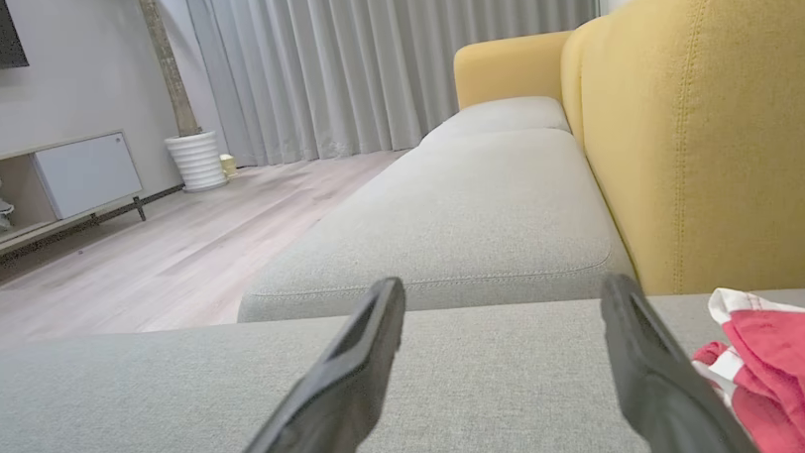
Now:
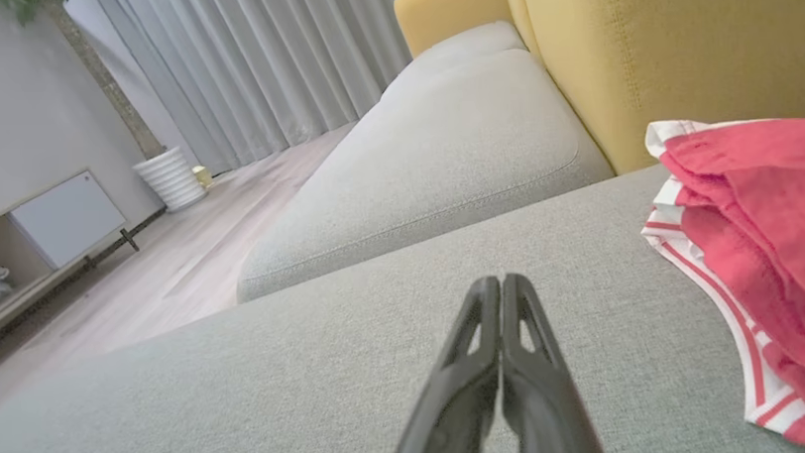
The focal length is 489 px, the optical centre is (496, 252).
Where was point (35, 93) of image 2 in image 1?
[95, 48]
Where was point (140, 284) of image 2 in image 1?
[136, 256]
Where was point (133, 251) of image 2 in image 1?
[139, 219]
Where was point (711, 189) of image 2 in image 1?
[776, 383]
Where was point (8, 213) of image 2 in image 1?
[32, 154]
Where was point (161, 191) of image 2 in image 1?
[183, 169]
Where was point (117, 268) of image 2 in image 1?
[119, 232]
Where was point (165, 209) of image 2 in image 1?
[182, 187]
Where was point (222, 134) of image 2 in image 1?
[258, 130]
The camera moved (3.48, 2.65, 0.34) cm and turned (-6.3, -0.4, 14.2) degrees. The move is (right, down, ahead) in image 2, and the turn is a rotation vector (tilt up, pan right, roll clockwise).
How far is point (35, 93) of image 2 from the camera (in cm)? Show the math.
In image 1: (95, 48)
Lens distortion: too large to triangulate
Depth ≈ 266.6 cm
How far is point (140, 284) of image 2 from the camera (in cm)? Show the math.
In image 1: (136, 256)
Lens distortion: small
With the camera's turn undone = (136, 256) rotated by (6.3, 0.4, -14.2) degrees = (148, 290)
Disparity in x = 148 - 140 = 8 px, too small to triangulate
Depth ≈ 208.5 cm
